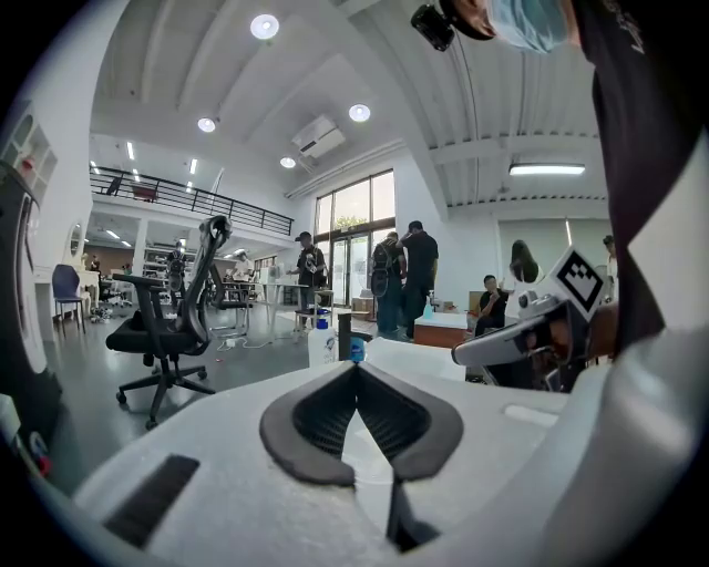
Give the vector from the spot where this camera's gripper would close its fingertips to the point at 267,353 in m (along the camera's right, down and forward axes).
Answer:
(-0.940, 0.750, 1.480)

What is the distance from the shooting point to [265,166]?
17.074 feet

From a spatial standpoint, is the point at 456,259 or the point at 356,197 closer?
the point at 456,259

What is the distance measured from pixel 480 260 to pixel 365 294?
9.395 ft

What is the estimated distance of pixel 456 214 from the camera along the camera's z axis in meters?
3.378

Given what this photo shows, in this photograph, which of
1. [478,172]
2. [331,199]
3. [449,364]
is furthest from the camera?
[331,199]

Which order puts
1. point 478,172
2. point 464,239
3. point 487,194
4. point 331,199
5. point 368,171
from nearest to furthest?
1. point 478,172
2. point 487,194
3. point 464,239
4. point 368,171
5. point 331,199

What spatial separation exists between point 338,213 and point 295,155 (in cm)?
267.2

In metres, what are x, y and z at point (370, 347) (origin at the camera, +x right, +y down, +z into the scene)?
(0.069, 0.293, 0.686)

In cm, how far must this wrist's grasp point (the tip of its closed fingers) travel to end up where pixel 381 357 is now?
55.8

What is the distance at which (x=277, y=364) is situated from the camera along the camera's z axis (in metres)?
1.386

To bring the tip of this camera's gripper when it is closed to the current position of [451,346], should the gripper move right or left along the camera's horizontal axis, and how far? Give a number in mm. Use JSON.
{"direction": "right", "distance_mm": 741}

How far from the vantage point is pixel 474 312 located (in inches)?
121.53

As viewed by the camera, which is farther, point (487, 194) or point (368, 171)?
point (368, 171)

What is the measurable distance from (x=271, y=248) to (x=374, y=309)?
5.003 metres

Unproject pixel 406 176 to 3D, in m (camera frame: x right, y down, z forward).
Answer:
(1.407, -2.811, 4.055)

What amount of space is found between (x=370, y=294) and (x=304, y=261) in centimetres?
227.2

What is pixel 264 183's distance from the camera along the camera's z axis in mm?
5387

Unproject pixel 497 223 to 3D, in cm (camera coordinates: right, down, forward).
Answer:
(317.2, -124.2, 293.2)

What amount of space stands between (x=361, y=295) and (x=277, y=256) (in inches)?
185.84

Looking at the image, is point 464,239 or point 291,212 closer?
point 464,239

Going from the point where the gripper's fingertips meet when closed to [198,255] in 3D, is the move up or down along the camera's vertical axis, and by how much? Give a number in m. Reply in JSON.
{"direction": "up", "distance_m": 0.196}

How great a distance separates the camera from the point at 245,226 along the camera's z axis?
5.014 m

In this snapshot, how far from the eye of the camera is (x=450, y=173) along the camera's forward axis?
2.276 meters

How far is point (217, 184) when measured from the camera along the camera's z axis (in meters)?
4.089

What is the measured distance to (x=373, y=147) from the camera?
13.729ft

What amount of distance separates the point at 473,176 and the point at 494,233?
4.793 feet
